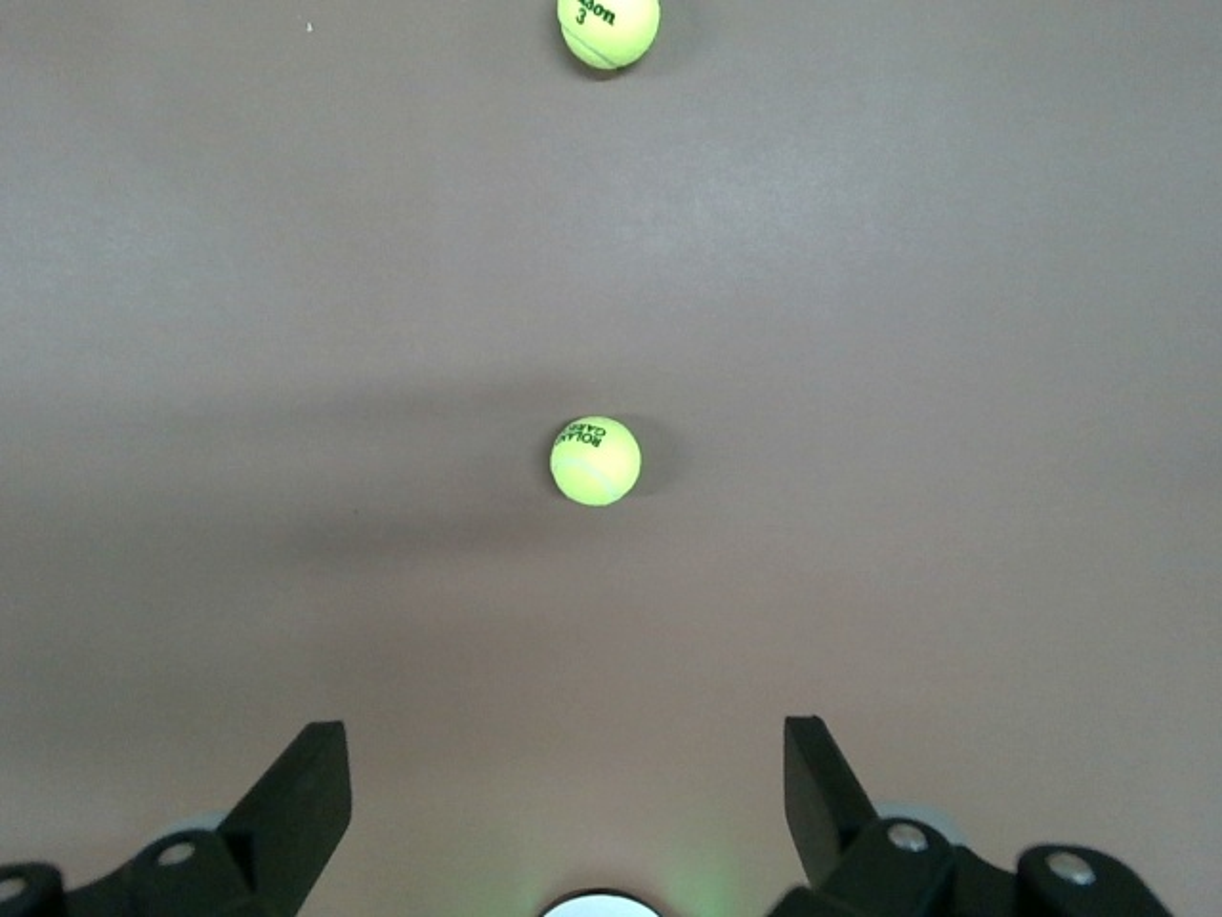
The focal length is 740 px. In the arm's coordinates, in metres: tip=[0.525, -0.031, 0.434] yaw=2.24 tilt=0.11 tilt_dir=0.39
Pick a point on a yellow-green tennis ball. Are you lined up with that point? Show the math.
Yellow-green tennis ball: pixel (596, 453)
Spot straight below the gripper: (611, 421)
Gap right in the picture: about -0.011 m
Gap up in the picture: about -0.020 m
Picture right, in the arm's axes = (cos(yaw), sin(yaw)) = (cos(2.24), sin(2.24)) = (-0.620, 0.784)
Picture up, in the arm's axes = (-sin(yaw), cos(yaw)) = (-0.784, -0.620)
Move = gap right * picture right + gap up * picture up = -0.011 * (-0.620, 0.784) + (-0.020) * (-0.784, -0.620) = (0.022, 0.004) m
Target = tip + move = (0.525, -0.031) + (0.022, 0.004) = (0.547, -0.027) m
Length of the move = sqrt(0.022^2 + 0.004^2) = 0.022 m
Lined up (within 0.02 m)? 0.022 >= 0.02, so no
